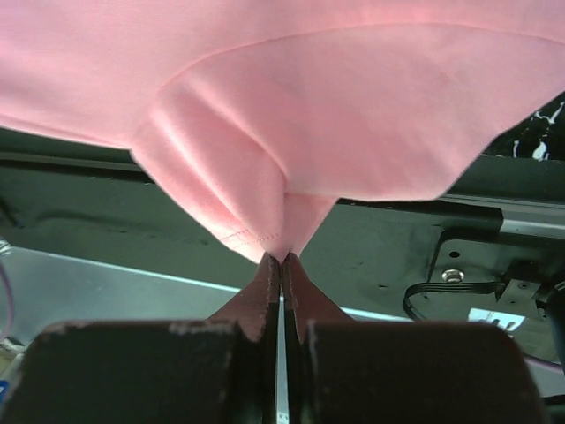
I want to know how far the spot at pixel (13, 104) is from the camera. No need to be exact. 217 mm
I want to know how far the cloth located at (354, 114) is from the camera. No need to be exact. 182 mm
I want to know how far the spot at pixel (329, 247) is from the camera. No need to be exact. 263 mm
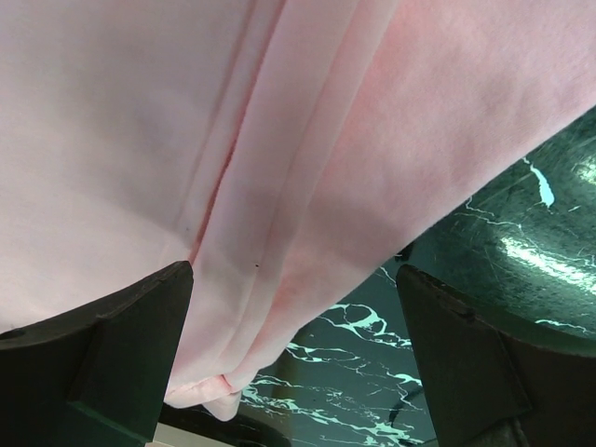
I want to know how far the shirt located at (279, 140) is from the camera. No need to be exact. 117 mm
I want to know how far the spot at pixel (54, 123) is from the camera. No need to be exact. 132 mm
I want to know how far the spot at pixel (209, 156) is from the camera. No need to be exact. 131 mm
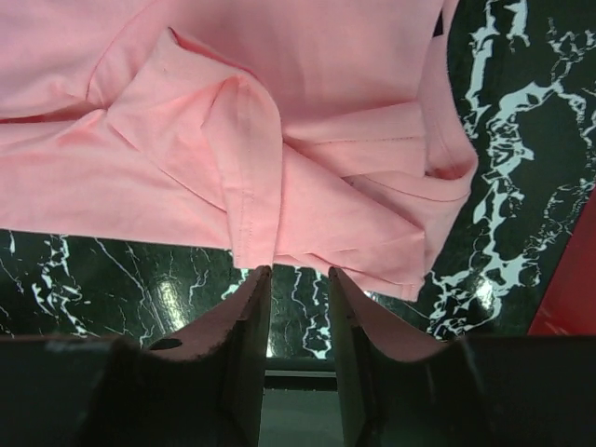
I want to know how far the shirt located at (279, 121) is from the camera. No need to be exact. 182 mm
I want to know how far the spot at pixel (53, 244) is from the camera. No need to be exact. 280 mm
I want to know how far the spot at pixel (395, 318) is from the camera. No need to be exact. 91 mm
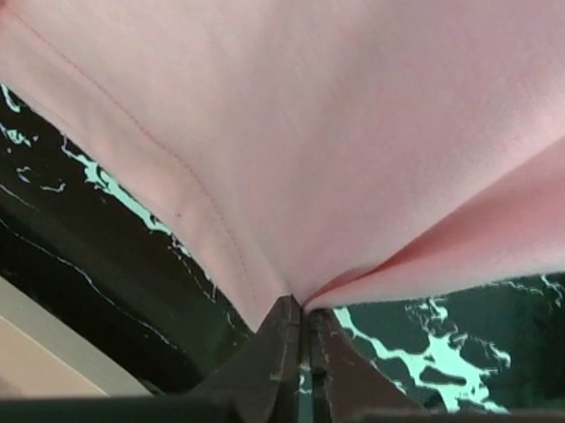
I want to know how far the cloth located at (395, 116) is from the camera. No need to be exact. 151 mm
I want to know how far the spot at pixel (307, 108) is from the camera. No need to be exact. 161 mm
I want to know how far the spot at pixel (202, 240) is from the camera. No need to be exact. 201 mm
